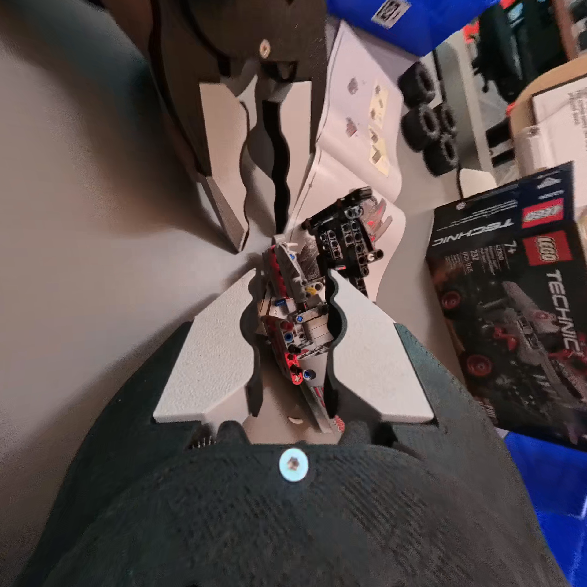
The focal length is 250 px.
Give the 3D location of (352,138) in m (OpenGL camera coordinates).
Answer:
(0.062, 0.165, -0.261)

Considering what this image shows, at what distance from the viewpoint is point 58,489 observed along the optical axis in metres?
0.128

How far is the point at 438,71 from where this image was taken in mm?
440

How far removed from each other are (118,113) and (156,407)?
0.641ft

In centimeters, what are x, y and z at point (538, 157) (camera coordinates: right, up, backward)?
(31.5, 17.4, -31.6)

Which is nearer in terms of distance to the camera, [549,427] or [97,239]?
[97,239]

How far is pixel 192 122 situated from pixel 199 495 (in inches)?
5.69

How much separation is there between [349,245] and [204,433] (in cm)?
14.8

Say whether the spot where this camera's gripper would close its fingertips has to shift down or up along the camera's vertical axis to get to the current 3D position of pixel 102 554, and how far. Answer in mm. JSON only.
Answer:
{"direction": "down", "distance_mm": 56}

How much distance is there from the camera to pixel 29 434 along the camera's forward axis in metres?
0.124

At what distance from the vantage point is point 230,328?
89 millimetres

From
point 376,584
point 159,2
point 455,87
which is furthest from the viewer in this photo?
point 455,87

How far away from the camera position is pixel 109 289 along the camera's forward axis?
0.149 metres

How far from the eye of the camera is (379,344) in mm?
83

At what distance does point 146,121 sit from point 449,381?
230mm

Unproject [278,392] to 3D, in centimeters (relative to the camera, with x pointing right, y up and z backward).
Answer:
(-1.2, -8.1, -20.1)

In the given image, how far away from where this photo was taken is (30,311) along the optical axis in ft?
0.426

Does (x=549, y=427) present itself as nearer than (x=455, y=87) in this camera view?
Yes

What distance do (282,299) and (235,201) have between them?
0.074m

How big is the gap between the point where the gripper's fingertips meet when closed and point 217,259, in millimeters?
68

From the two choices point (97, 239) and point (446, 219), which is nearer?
point (97, 239)

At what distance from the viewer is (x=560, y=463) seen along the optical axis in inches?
13.10

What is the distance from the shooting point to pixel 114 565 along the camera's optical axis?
0.038m

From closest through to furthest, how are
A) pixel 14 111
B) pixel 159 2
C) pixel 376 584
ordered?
1. pixel 376 584
2. pixel 159 2
3. pixel 14 111

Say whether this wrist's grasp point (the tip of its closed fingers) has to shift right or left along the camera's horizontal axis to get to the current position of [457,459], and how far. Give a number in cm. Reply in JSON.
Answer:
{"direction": "right", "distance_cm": 3.6}

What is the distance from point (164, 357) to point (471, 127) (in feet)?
2.181

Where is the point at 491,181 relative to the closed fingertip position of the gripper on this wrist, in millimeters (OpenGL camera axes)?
(402, 214, -348)
